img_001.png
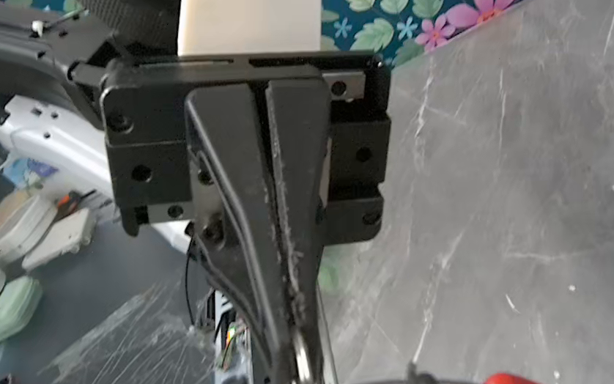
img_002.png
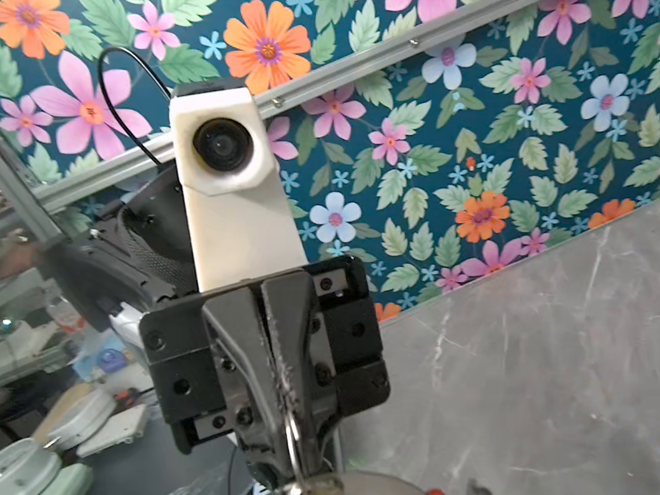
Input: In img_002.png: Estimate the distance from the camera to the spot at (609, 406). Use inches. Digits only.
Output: 17.5
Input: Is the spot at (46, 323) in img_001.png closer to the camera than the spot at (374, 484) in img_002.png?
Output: no
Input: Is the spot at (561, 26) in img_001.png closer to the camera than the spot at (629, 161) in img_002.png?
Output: yes
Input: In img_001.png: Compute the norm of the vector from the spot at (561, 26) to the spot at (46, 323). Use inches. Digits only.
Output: 30.3
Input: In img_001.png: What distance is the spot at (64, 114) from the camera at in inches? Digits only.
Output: 16.5
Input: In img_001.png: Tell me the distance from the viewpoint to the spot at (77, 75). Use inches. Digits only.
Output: 11.1
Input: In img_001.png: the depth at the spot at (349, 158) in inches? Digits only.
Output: 7.5
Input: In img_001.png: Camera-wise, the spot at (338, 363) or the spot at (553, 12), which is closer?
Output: spot at (338, 363)
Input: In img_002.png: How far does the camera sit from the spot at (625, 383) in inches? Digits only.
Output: 18.0
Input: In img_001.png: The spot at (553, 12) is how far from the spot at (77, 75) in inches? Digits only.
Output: 23.0
